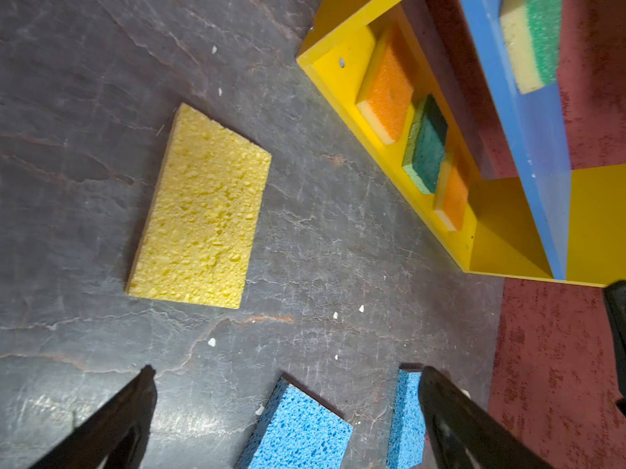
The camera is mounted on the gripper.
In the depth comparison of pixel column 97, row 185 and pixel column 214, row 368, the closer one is pixel column 97, row 185.
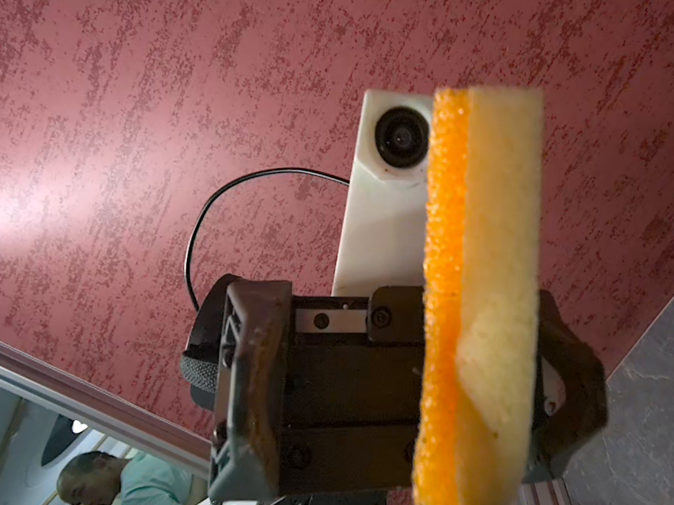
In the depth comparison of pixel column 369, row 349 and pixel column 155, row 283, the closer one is pixel column 369, row 349.
